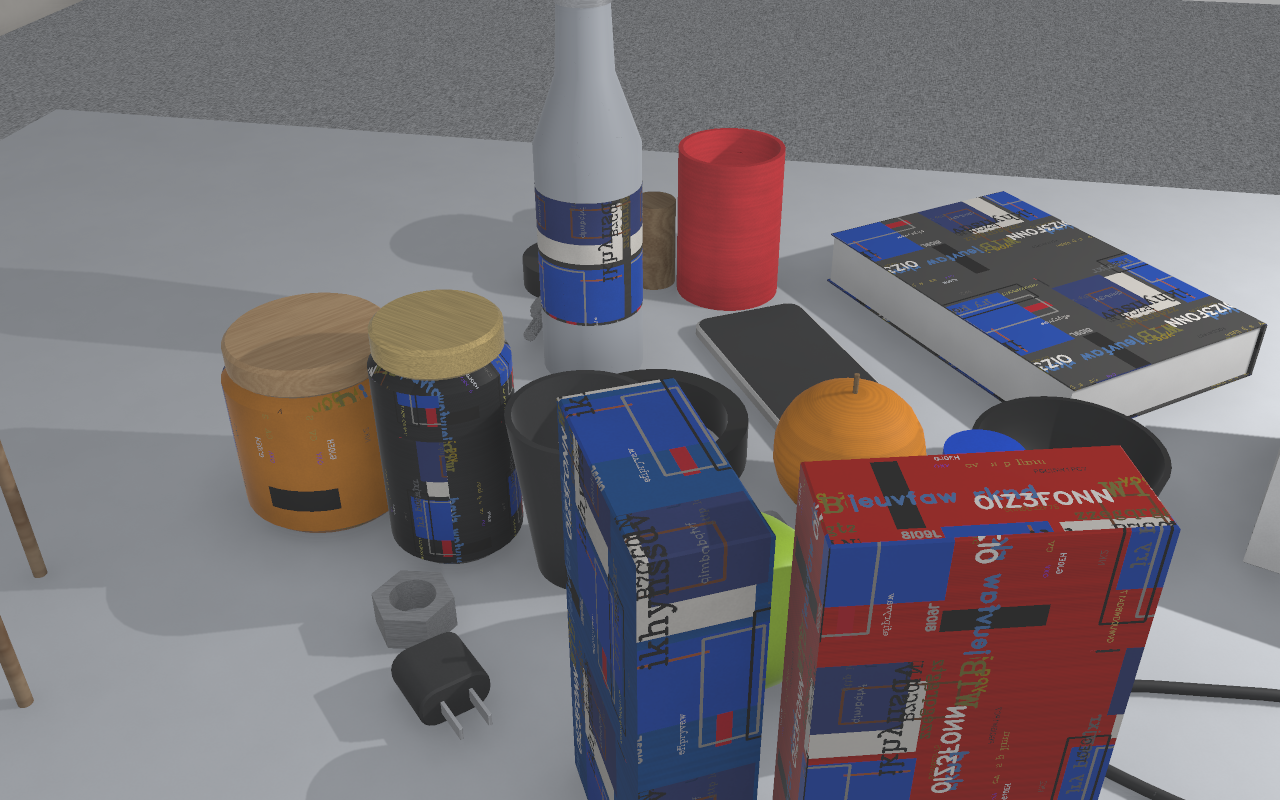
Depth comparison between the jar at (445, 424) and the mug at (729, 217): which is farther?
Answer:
the mug
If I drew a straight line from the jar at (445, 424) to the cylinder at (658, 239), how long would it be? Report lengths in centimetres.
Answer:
30.5 centimetres
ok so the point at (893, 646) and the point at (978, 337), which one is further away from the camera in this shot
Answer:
the point at (978, 337)
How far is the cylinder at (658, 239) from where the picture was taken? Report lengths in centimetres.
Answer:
78.7 centimetres
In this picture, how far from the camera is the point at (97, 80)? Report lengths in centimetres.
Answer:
387.1 centimetres
